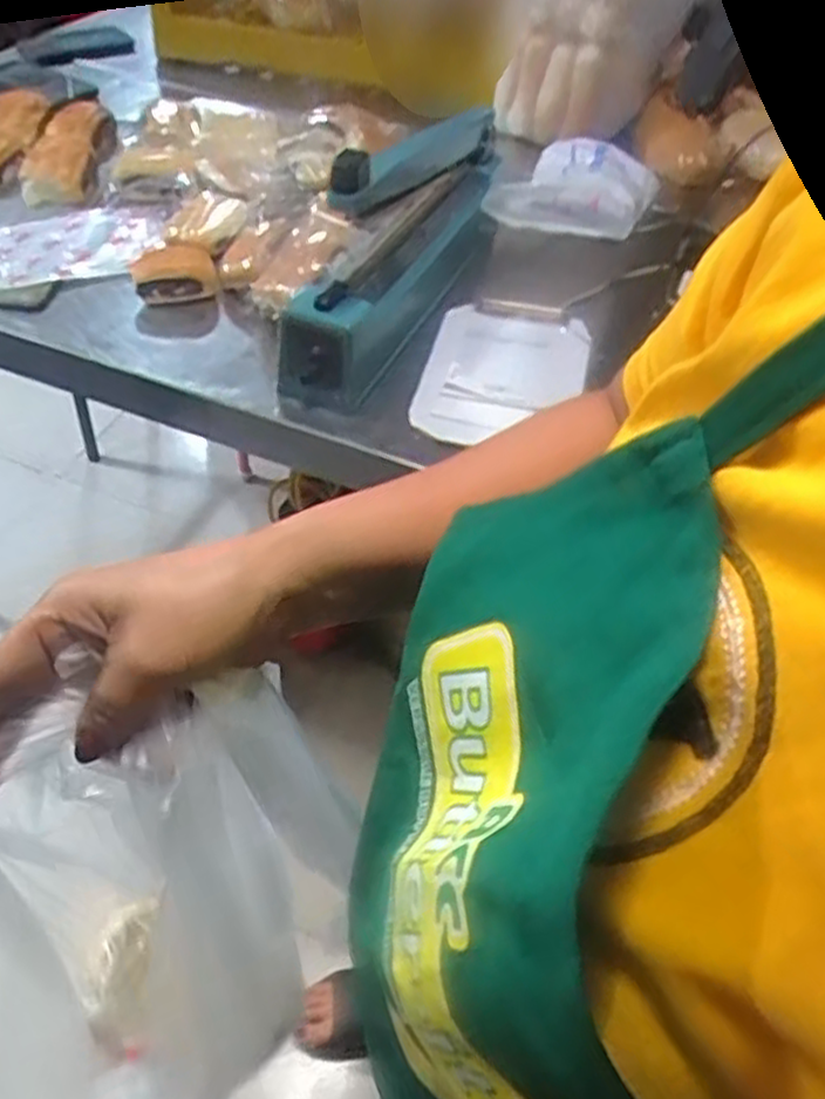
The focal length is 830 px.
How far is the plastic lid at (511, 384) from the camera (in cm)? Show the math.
Edge pixels: (420, 376), (586, 375)
Real span ≈ 16.3 cm
Apparent span = √((586 - 420)² + (376 - 375)²) = 166 px
Depth = focal length · real span / apparent span = 830 · 16.3 / 166 = 81.5 cm
